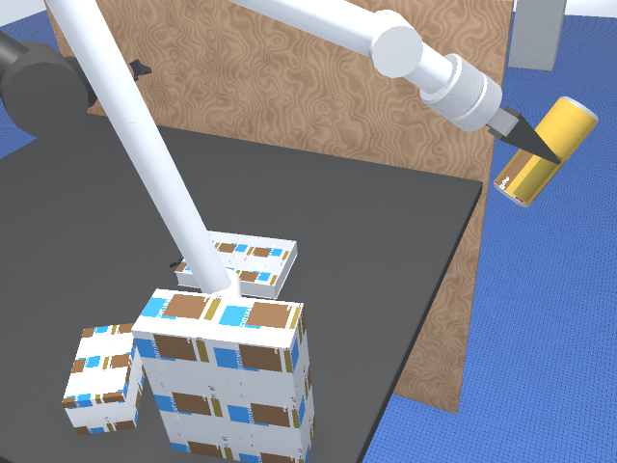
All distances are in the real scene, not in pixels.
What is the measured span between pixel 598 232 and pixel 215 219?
1.70m

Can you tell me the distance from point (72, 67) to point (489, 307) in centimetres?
155.7

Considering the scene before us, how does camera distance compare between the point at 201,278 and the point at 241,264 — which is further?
the point at 241,264

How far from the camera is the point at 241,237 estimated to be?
1.01 m

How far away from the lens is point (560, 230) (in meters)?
2.24

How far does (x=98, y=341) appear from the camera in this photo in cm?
77.8

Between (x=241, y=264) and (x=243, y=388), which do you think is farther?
(x=241, y=264)

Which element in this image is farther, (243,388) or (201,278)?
(201,278)

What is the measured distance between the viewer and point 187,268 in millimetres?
954

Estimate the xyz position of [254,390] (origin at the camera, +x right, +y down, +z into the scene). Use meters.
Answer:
(-0.057, 0.167, 0.604)

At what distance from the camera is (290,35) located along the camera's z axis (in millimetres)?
1171

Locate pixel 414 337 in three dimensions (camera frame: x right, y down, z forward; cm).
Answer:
(15.6, 15.6, 84.8)

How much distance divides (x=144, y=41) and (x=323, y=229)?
66.8cm

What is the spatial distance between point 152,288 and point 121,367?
0.24 meters

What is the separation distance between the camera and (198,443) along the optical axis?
2.264 ft

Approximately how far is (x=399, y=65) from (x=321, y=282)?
1.495 feet

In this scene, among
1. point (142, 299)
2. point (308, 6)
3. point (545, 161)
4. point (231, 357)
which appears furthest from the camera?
point (142, 299)

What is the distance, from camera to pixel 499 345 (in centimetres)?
179.3

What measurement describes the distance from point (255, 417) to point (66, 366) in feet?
1.18

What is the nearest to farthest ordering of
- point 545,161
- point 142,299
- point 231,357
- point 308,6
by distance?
1. point 308,6
2. point 231,357
3. point 545,161
4. point 142,299

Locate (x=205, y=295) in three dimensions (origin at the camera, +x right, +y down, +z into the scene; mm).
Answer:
(-111, 69, 621)

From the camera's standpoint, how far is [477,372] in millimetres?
1714

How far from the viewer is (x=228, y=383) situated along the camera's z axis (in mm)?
607
